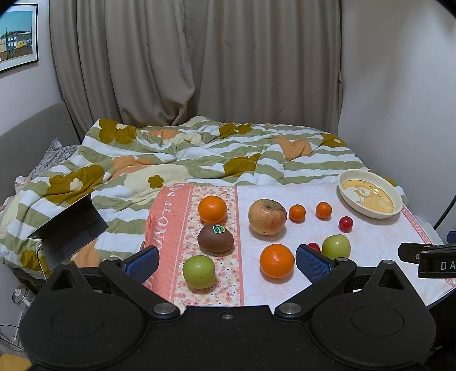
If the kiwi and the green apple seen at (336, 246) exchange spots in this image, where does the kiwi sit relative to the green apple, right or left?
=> right
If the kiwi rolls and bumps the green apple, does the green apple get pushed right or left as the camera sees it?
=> right
